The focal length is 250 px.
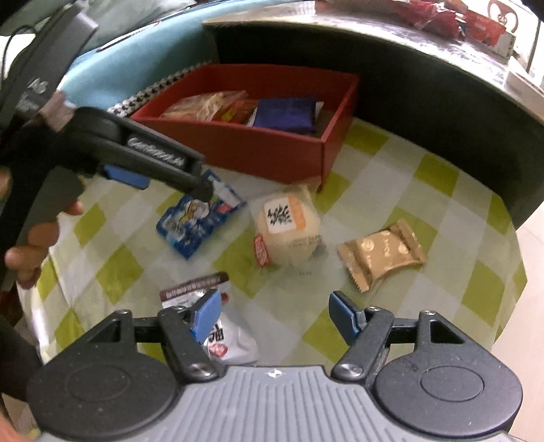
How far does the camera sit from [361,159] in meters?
0.28

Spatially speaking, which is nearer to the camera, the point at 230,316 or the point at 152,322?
the point at 152,322

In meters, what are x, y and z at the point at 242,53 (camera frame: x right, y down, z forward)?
(-0.054, -0.327, 0.365)

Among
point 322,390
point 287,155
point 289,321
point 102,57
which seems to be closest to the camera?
point 322,390

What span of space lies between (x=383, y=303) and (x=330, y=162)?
0.516ft

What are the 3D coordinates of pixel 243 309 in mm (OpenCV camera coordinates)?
(-26, 62, 212)

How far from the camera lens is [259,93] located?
14.62 inches

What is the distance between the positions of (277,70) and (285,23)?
8.1 cm

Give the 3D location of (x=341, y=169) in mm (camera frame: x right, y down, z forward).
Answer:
(79, -77, 279)

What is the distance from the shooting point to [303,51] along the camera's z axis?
0.30 m

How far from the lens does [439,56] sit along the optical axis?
0.18m

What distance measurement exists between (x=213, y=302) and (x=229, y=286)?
0.368 feet

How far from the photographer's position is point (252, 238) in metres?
0.25

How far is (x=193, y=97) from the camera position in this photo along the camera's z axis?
1.016ft

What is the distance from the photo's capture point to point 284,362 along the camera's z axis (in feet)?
0.61

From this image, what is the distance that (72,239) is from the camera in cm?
27.5

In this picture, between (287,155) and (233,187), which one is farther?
(233,187)

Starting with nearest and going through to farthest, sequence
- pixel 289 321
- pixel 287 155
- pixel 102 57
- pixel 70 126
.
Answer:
pixel 70 126, pixel 289 321, pixel 287 155, pixel 102 57

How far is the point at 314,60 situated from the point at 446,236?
294 mm

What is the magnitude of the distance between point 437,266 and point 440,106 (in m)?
0.19

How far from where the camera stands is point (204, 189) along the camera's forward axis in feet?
0.60

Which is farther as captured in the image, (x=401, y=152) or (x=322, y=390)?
(x=401, y=152)

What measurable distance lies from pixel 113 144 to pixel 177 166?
0.04m
